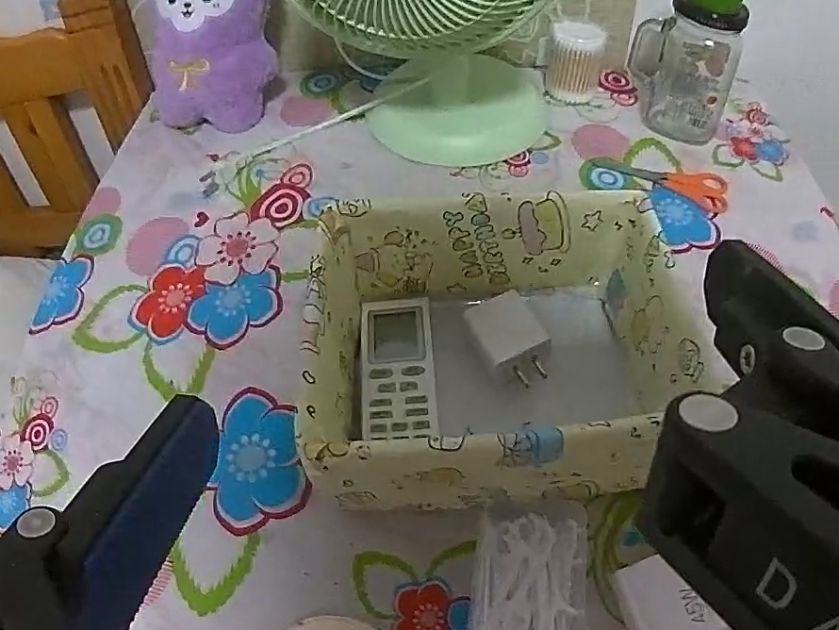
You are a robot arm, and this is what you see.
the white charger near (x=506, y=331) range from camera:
34.8 centimetres
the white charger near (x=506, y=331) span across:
4.1 centimetres
